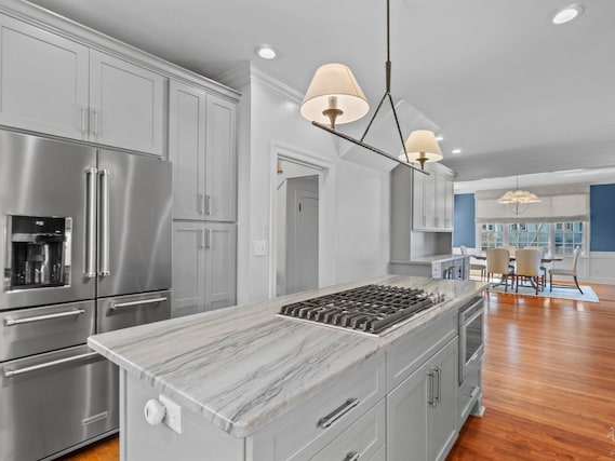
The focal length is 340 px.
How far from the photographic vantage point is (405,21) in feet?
6.88

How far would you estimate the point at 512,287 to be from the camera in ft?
24.4

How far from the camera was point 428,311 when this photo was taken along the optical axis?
1.63 metres

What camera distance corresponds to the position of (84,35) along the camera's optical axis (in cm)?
200

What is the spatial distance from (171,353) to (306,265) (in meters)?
3.71

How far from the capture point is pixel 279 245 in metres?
4.83

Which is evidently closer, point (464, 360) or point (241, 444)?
point (241, 444)

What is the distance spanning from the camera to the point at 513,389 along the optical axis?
2.75 meters

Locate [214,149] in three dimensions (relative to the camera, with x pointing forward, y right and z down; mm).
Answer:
(2691, -723, -634)

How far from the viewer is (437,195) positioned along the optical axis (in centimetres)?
556

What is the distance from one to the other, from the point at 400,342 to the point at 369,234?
3.13 meters

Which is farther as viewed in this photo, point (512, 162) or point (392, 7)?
point (512, 162)

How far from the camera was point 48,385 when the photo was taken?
1866 mm

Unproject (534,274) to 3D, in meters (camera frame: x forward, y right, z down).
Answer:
(6.70, 4.61, 0.90)

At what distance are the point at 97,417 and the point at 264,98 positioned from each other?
2.52 meters

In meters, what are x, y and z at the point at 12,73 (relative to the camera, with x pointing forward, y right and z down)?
(1.77, -1.48, -0.79)

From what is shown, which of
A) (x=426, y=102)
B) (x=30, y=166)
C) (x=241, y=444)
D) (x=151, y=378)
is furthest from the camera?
(x=426, y=102)

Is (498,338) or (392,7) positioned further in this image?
(498,338)

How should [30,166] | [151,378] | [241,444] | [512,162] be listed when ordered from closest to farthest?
[241,444] → [151,378] → [30,166] → [512,162]

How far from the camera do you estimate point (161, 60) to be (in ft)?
7.61

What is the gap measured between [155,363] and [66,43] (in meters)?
1.92

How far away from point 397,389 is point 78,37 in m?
2.47

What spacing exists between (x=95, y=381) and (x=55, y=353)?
0.97 feet
